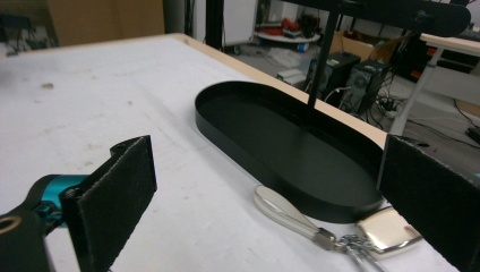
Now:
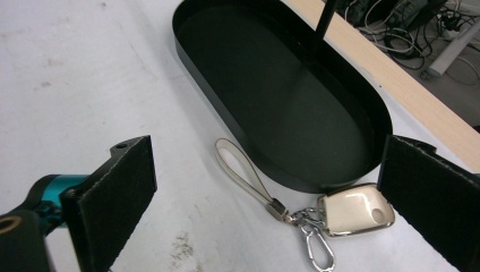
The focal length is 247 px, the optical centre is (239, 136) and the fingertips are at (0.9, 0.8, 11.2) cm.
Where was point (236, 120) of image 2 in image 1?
[263, 165]
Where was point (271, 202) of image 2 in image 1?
[318, 231]
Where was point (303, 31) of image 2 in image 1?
[296, 106]
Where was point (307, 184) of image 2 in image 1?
[341, 212]
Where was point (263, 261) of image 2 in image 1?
out of view
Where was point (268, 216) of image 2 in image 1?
[317, 248]
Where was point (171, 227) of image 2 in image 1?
[232, 271]
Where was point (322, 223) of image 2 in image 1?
[368, 243]
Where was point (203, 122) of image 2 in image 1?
[235, 179]
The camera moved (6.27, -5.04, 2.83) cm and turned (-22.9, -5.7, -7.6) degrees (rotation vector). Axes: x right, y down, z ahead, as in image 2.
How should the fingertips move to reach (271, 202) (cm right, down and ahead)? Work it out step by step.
Same point in image 1: (318, 231)
Lens distortion: small
With the camera's turn undone = (318, 231) rotated by (22.9, 5.7, 7.6) degrees = (333, 140)
Parallax in x = 333 - 271 = 62 px
Pixels from centre = 333 - 239 = 94 px
Depth = (focal length · move right - pixels from centre · move ahead) / parallax = (247 · 6.27 - 94 · 2.83) / 62 = (1548.69 - 266.02) / 62 = 1282.67 / 62 = 20.7 cm
Right of the camera = (x - centre x) · depth / focal length = (271 - 239) · 20.7 / 247 = 2.7 cm
Down from the camera = (y - centre y) · depth / focal length = (202 - 136) · 20.7 / 247 = 5.5 cm
Offset = (right, down, depth) - fingertips = (2.7, 5.5, 20.7) - (0.9, 0.8, 11.2) = (1.8, 4.7, 9.5) cm
Would the fingertips close on that exact spot? no
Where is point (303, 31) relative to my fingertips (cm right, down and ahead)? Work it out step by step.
Same point in image 1: (296, 106)
Lens distortion: small
With the camera's turn undone = (296, 106) rotated by (22.9, 5.7, 7.6) degrees = (344, 3)
Parallax in x = 344 - 303 = 41 px
Pixels from centre = 344 - 239 = 105 px
Depth = (focal length · move right - pixels from centre · move ahead) / parallax = (247 · 6.27 - 105 · 2.83) / 41 = (1548.69 - 297.15) / 41 = 1251.54 / 41 = 30.5 cm
Right of the camera ≈ 8.1 cm
Down from the camera ≈ -13.1 cm
Offset = (right, down, depth) - fingertips = (8.1, -13.1, 30.5) - (0.9, 0.8, 11.2) = (7.2, -13.9, 19.3) cm
Would the fingertips close on that exact spot? no
